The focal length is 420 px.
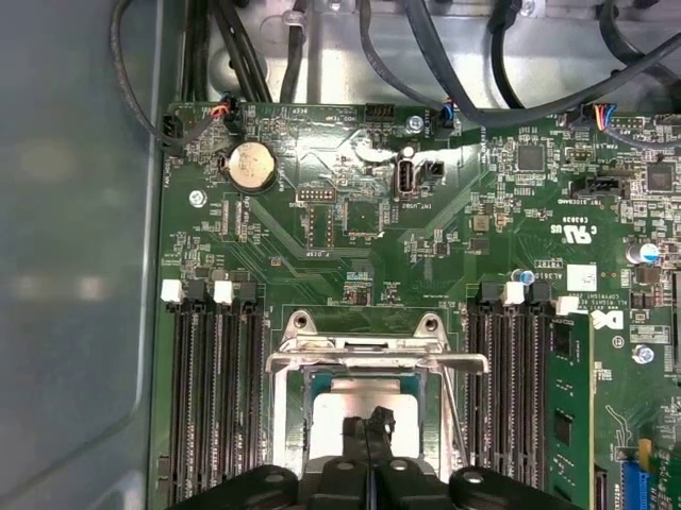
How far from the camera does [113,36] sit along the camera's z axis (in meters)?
0.145

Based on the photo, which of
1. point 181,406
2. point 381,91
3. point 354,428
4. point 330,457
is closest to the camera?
point 330,457

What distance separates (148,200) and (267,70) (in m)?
0.087

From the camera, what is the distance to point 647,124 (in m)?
0.189

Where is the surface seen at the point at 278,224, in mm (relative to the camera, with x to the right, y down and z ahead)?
(-27, -16, 185)

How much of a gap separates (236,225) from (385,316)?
0.249 feet

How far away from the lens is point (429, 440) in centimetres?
17.8

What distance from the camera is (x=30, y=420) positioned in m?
0.112

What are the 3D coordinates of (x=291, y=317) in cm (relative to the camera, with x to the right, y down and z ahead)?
(-2.1, 2.4, 18.2)

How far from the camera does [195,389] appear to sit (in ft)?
0.583

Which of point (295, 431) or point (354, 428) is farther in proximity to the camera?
point (295, 431)

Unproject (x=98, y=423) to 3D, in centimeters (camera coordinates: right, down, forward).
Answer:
(-8.3, 5.6, 14.4)

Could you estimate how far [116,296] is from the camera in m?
0.155

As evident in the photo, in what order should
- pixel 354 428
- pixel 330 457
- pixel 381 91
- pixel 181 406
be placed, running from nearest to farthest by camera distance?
pixel 330 457 → pixel 354 428 → pixel 181 406 → pixel 381 91

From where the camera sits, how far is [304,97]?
0.668ft

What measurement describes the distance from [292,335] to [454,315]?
0.071 meters

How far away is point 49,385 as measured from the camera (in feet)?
0.391

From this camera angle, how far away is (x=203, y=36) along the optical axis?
0.206 meters

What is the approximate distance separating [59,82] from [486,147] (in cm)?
16.2

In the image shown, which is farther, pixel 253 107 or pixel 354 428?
pixel 253 107

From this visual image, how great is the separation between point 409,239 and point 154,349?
0.119m

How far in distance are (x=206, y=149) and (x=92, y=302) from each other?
83 mm

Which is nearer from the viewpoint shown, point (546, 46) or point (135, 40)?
point (135, 40)
